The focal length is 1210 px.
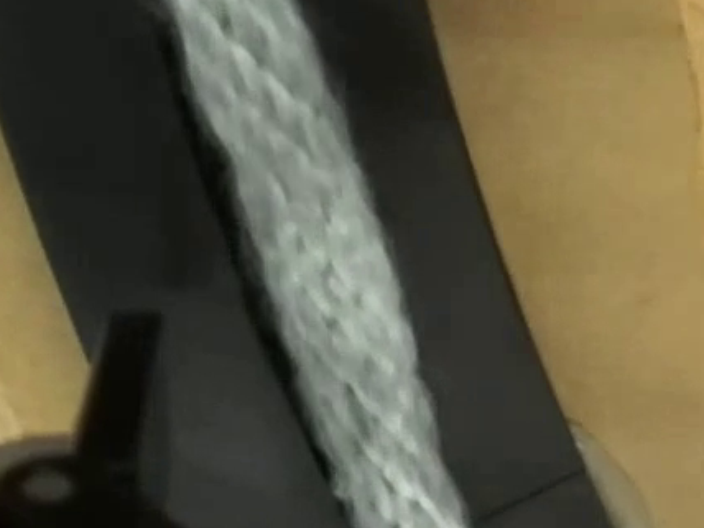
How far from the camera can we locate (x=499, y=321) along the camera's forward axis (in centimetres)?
19.9

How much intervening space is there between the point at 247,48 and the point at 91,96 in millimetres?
26

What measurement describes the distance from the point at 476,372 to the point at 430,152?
37 millimetres

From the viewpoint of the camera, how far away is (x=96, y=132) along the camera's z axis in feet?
0.61

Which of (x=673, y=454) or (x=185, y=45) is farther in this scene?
(x=673, y=454)

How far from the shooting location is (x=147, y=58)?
18.4 cm

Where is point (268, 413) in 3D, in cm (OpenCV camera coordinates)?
(-1.4, 2.5, 19.7)

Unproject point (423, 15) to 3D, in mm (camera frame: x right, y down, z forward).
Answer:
(11, -38, 190)

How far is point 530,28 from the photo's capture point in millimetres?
207

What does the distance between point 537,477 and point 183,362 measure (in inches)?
2.48

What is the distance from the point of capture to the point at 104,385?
0.13 meters

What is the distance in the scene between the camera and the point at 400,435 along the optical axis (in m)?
0.20

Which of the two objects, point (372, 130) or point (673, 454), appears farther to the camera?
point (673, 454)

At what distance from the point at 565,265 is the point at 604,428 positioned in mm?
32

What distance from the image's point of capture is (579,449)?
0.686ft

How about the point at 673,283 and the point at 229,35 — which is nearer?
the point at 229,35

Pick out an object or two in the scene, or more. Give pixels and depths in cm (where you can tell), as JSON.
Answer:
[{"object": "cardboard", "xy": [571, 135], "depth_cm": 21.0}, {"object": "rope", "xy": [293, 152]}]

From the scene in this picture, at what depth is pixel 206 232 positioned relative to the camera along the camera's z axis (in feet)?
0.62
